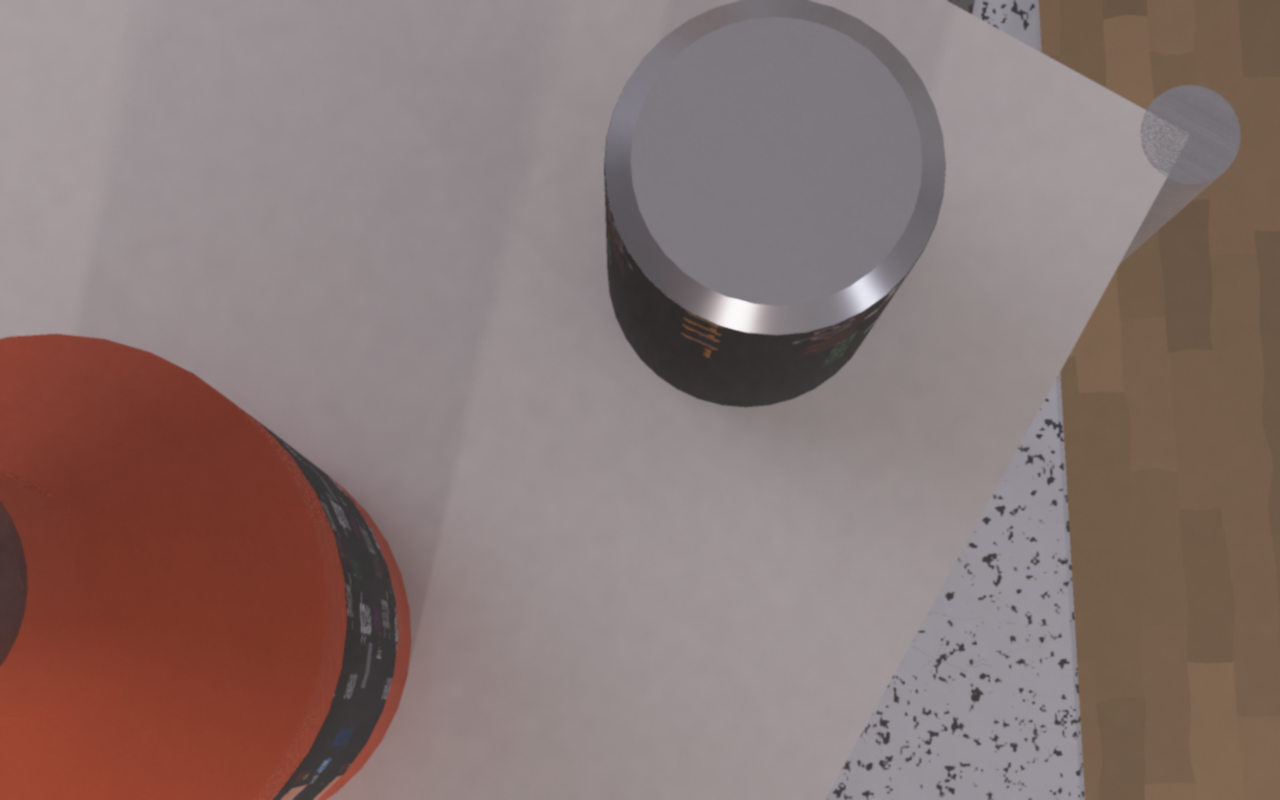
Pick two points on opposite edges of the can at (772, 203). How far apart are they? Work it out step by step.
True size ≈ 5.2 cm
Endpoints: (605, 203), (941, 203)
Apparent size = 941 - 605 = 336 px
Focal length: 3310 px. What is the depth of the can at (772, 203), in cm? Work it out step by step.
Distance = focal length * true size / apparent size = 3310 * 5.2 / 336 = 51.2 cm
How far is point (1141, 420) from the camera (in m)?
1.828
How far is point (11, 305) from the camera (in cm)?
64.1
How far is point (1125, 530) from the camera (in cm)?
182.3
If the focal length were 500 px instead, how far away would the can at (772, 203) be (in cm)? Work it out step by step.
Distance = focal length * true size / apparent size = 500 * 5.2 / 336 = 7.7 cm
